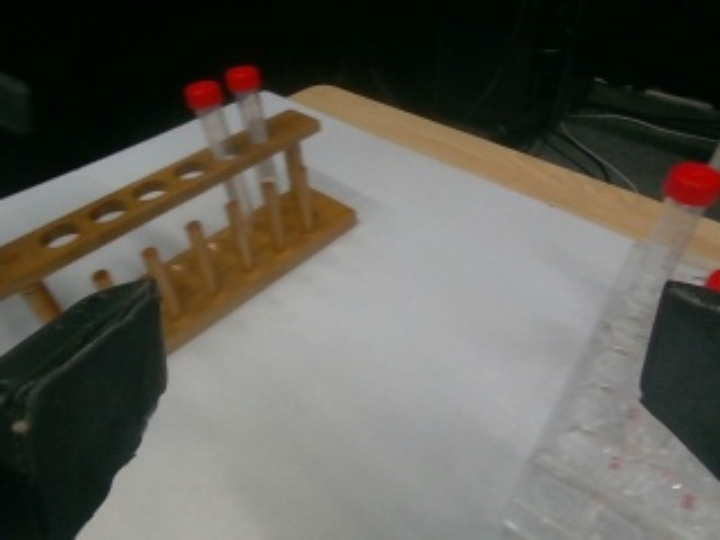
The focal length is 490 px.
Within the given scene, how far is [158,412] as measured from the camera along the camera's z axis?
0.288 meters

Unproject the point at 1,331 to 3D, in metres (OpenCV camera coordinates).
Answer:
(-0.256, 0.044, 0.342)

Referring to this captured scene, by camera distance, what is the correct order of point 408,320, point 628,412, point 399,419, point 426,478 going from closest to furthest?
1. point 628,412
2. point 426,478
3. point 399,419
4. point 408,320

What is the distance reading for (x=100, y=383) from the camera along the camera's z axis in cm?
6.8

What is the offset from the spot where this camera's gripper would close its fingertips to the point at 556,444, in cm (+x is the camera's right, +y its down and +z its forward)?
(6.9, 6.1, 7.8)

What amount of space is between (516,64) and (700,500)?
1.522m

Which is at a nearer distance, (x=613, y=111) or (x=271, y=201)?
(x=271, y=201)

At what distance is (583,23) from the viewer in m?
1.518

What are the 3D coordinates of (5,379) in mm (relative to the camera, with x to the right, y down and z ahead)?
(-42, 13, 57)

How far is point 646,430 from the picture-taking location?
0.194m

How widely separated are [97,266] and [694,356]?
1.354 ft

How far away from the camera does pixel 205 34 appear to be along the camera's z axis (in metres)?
1.069

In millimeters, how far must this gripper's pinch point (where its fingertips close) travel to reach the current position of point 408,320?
225

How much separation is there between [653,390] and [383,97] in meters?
1.638

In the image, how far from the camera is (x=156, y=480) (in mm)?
257

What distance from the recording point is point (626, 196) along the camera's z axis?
1.509ft

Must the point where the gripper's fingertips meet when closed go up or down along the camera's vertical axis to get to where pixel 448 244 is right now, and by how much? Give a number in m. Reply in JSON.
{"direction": "up", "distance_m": 0.027}

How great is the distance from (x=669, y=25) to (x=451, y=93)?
0.939m

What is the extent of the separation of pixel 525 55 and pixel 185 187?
1.435 m

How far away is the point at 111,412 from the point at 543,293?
1.051ft

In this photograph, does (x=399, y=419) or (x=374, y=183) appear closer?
(x=399, y=419)

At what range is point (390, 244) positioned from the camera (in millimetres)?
393

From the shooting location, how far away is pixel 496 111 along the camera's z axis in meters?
1.578

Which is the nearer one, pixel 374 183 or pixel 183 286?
pixel 183 286

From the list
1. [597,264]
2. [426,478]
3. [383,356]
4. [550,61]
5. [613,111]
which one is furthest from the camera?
[613,111]

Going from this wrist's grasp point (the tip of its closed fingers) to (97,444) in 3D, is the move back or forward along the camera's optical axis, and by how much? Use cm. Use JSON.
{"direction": "back", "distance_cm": 4.5}

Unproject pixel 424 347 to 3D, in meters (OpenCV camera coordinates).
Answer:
(0.041, 0.050, 0.316)
